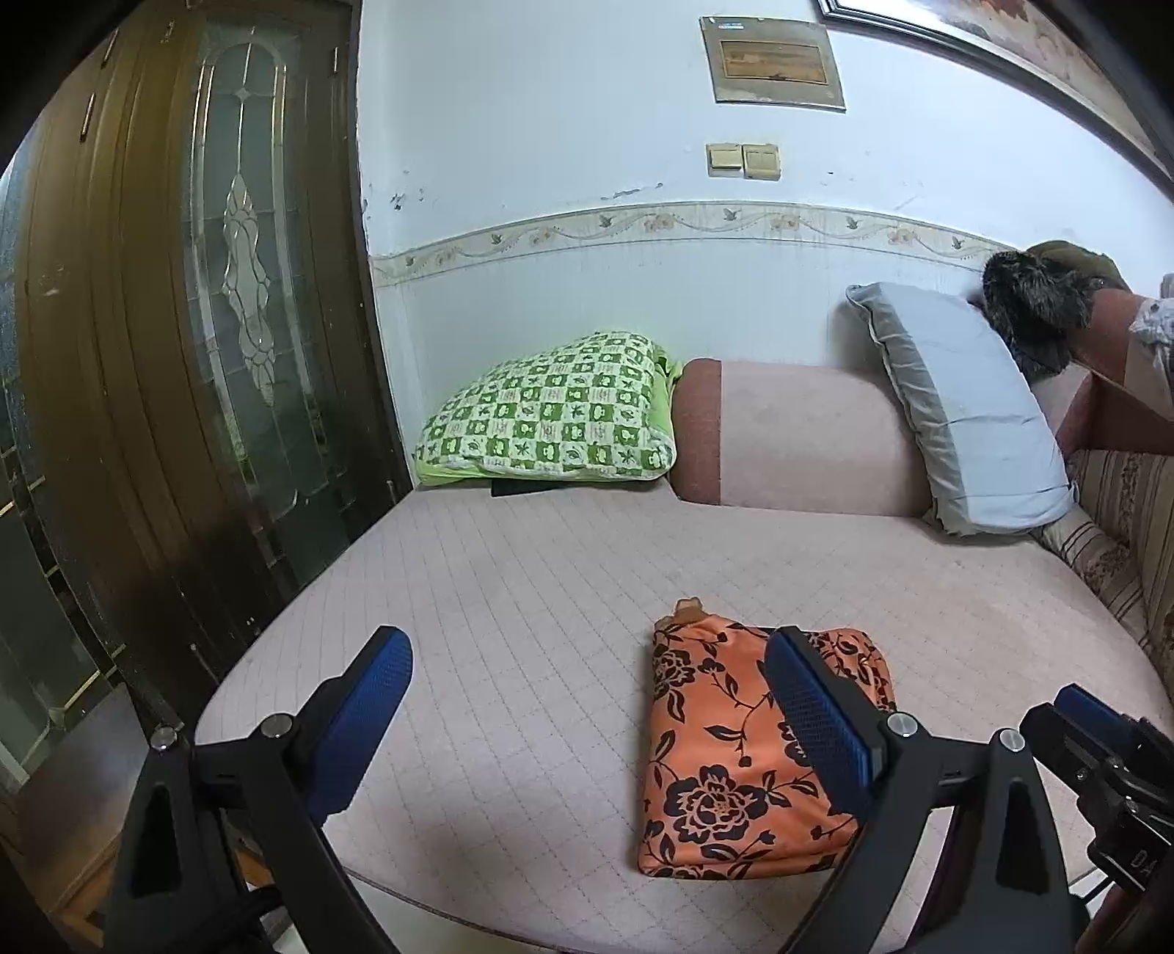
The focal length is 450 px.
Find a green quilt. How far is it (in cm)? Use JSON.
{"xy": [550, 411], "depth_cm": 82.7}
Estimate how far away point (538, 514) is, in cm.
80.5
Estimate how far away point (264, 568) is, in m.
0.889
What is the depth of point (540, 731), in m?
0.408
